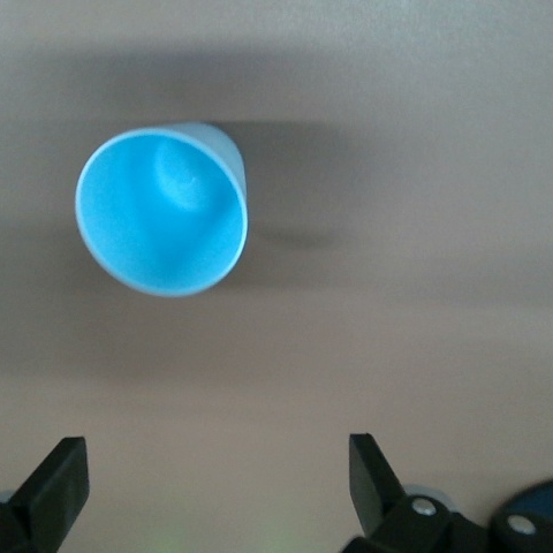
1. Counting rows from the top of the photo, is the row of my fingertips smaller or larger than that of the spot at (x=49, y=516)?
smaller
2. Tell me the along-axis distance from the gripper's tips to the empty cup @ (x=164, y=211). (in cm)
roughly 12.7 centimeters
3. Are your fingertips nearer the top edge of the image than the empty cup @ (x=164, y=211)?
no
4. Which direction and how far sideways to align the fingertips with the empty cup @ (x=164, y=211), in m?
left: 0.041 meters
